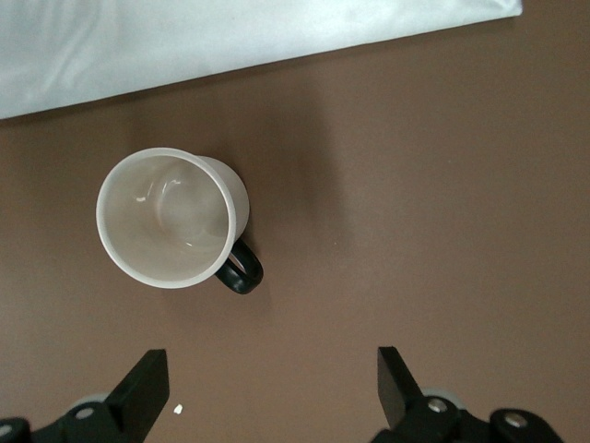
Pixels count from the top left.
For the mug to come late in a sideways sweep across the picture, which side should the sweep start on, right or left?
right
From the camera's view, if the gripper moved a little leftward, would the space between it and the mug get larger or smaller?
smaller
